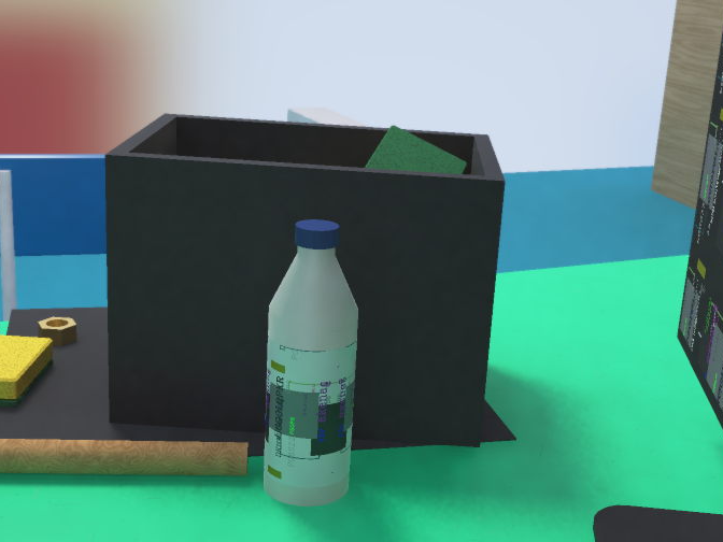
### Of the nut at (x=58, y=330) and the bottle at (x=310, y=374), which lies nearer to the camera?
The bottle.

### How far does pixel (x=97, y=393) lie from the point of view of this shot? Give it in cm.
About 93.3 centimeters.

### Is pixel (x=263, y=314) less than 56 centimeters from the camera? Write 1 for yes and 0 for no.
0

